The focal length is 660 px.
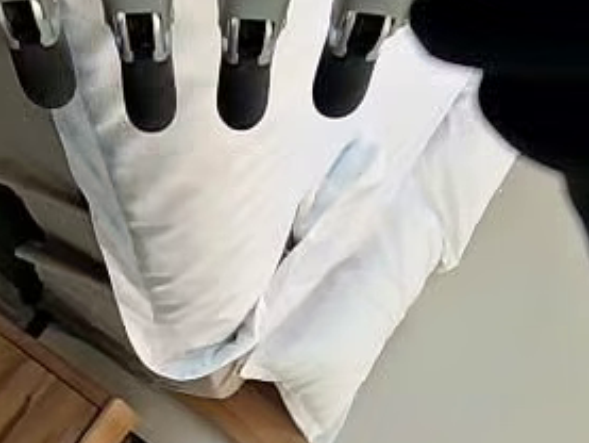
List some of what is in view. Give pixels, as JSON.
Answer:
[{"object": "duvet", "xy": [186, 226]}]

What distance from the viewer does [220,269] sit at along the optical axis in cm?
63.9

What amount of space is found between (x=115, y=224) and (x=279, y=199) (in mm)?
153

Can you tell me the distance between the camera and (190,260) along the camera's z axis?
60.0 centimetres

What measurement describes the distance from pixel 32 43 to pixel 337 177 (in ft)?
2.366

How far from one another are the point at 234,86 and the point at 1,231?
4.332ft

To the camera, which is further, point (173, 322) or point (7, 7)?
point (173, 322)

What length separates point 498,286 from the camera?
5.733ft

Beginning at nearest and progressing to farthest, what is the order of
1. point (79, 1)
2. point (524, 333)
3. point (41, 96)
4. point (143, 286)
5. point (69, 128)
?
point (41, 96), point (79, 1), point (69, 128), point (143, 286), point (524, 333)

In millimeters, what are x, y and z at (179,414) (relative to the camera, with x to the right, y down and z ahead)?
(-280, 469, 1575)

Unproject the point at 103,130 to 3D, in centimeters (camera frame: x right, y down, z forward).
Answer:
(-12.6, -5.9, 43.1)

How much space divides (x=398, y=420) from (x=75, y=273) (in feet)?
3.244

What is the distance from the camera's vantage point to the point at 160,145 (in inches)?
17.71

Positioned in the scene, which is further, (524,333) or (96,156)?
(524,333)

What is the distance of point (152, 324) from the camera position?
761 millimetres

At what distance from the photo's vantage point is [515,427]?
1.594 m

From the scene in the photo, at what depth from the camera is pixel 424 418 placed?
1594 millimetres

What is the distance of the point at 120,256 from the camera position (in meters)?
0.633
